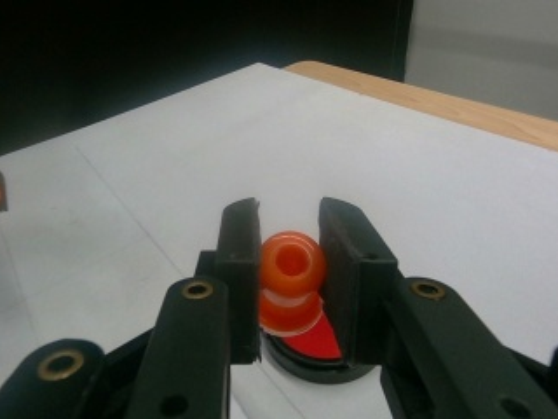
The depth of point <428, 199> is 28.9 centimeters.
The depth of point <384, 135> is 37.0 centimeters.
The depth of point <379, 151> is 34.8 centimeters.
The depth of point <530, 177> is 30.1 centimeters.
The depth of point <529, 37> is 132.7 centimeters.
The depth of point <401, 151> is 34.5 centimeters.
